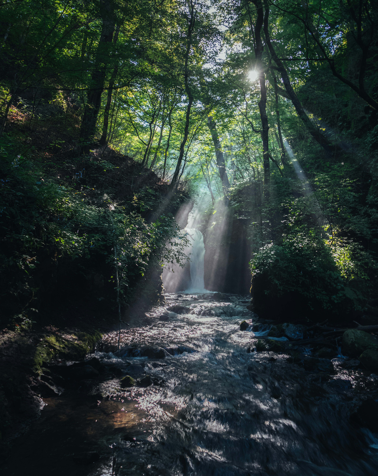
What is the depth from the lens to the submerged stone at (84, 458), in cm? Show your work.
Edge pixels: (72, 460), (99, 456)
True size across the view ~ 29.4 cm
Size in pixels = sqrt((99 - 72)**2 + (460 - 456)**2) = 27 px
Focal length ~ 230 px
Depth = focal length * true size / size in pixels = 230 * 29.4 / 27 = 250.4 cm
